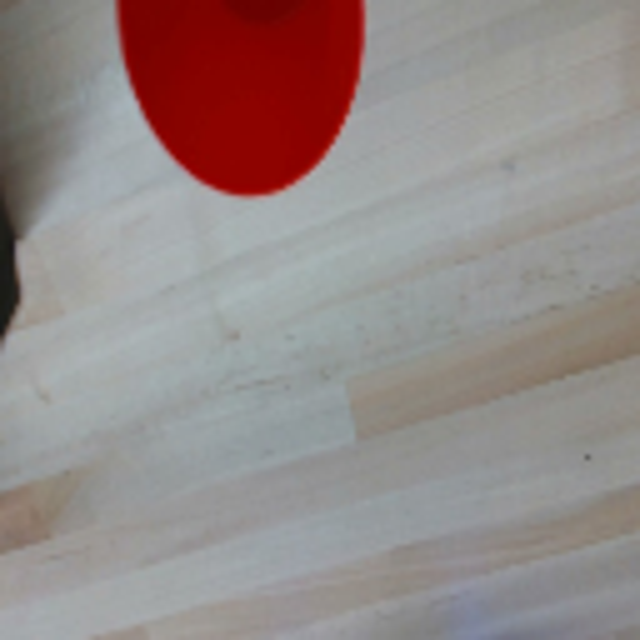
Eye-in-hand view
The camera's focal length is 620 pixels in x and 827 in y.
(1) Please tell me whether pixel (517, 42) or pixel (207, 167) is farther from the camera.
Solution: Pixel (517, 42), I'd say.
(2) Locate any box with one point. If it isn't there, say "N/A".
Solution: N/A
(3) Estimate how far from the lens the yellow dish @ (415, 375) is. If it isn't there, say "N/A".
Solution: N/A
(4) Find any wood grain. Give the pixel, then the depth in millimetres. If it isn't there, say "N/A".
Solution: (352, 427), 357 millimetres
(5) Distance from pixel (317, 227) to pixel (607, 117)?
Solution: 138 millimetres
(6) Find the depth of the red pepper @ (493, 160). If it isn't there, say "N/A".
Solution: N/A
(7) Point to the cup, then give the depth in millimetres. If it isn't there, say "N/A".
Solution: (242, 87), 224 millimetres
